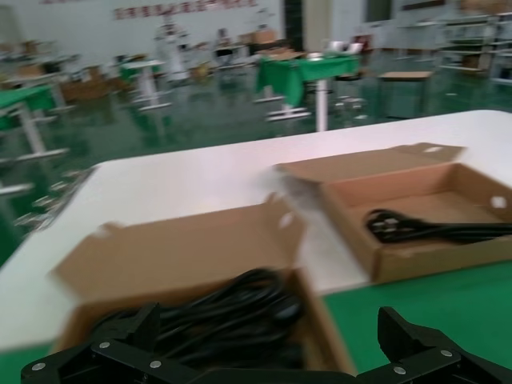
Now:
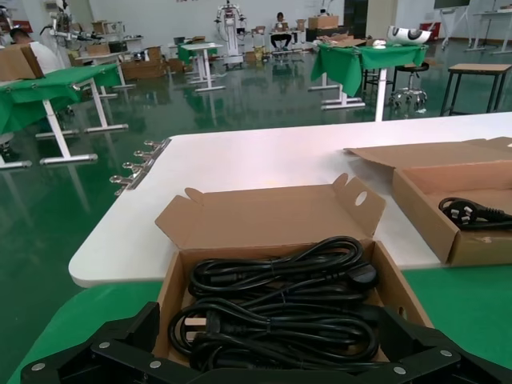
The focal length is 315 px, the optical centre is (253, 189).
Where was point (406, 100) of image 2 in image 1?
[345, 108]
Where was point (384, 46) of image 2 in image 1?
[318, 58]
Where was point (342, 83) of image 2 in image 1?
[284, 95]
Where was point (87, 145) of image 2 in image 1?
[21, 174]
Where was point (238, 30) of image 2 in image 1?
[181, 47]
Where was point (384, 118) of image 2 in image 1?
[326, 127]
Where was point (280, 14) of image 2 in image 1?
[222, 29]
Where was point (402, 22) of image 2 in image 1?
[338, 35]
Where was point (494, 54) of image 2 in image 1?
[417, 62]
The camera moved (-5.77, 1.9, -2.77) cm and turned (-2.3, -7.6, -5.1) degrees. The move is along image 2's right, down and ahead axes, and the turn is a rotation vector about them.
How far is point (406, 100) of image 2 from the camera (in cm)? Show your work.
Same point in image 1: (345, 108)
Lens distortion: small
With the camera's turn undone = (345, 108) rotated by (2.3, 7.6, 5.1) degrees = (402, 101)
Disparity in x = 402 - 406 = -4 px, too small to triangulate
Depth ≈ 359.8 cm
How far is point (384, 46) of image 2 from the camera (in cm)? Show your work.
Same point in image 1: (318, 58)
Lens distortion: small
With the camera's turn undone = (318, 58) rotated by (2.3, 7.6, 5.1) degrees = (378, 46)
Disparity in x = 378 - 384 = -6 px, too small to triangulate
Depth ≈ 248.3 cm
